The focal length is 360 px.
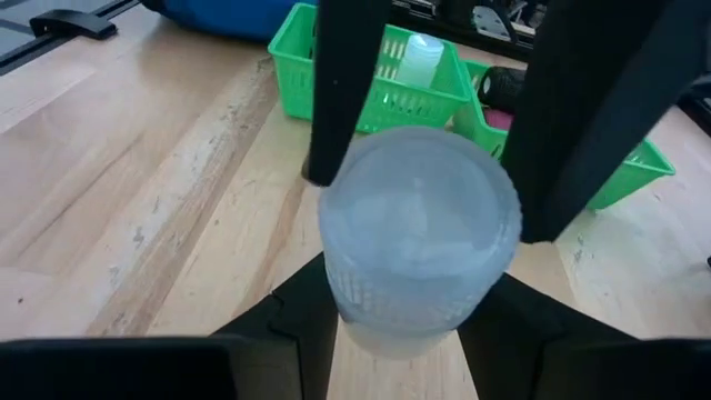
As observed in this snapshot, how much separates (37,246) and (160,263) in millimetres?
58

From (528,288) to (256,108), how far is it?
0.267 m

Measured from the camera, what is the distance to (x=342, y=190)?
6.7cm

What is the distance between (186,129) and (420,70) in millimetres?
198

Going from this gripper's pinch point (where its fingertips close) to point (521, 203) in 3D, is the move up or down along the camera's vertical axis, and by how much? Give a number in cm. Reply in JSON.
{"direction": "up", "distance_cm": 1.8}

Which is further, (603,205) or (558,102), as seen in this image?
(603,205)

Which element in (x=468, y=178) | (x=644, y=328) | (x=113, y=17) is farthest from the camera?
(x=113, y=17)

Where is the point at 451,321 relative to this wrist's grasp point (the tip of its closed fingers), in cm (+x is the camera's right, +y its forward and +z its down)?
(0.8, -4.0, 0.5)

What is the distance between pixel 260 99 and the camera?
1.001ft

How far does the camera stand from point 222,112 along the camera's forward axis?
0.924 feet

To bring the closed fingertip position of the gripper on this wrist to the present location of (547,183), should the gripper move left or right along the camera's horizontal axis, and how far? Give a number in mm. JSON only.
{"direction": "right", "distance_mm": 26}

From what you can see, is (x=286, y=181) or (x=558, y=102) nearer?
(x=558, y=102)

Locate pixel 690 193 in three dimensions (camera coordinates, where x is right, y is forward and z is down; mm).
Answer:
(336, 357, -8)

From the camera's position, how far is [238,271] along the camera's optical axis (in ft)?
0.623

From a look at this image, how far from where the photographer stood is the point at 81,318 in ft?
0.515

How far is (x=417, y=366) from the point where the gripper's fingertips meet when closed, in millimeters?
93

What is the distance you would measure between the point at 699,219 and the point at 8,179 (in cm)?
52.8

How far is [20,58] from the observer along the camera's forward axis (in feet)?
0.895

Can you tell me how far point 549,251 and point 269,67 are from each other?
0.962 feet

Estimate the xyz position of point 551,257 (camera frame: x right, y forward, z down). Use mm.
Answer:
(137, 251, 39)

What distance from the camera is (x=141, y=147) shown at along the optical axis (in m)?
0.237

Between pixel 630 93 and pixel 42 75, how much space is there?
14.05 inches

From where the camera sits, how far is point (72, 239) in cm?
18.1

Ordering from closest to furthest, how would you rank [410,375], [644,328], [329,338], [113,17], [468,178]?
[468,178], [329,338], [410,375], [644,328], [113,17]

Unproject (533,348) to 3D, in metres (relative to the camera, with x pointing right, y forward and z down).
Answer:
(0.030, 0.061, 0.025)

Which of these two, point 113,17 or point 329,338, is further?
point 113,17

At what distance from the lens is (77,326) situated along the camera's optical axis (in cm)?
15.4
